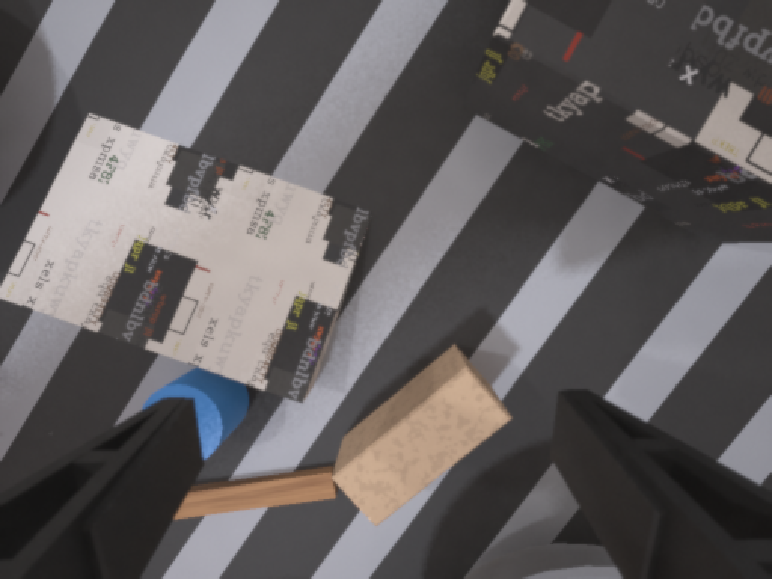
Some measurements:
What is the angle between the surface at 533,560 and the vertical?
20°.
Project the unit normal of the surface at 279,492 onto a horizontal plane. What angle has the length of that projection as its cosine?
90°.
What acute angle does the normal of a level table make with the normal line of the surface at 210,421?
0°.
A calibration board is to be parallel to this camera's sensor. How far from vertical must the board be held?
84°.
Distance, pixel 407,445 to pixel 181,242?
10.4 centimetres.
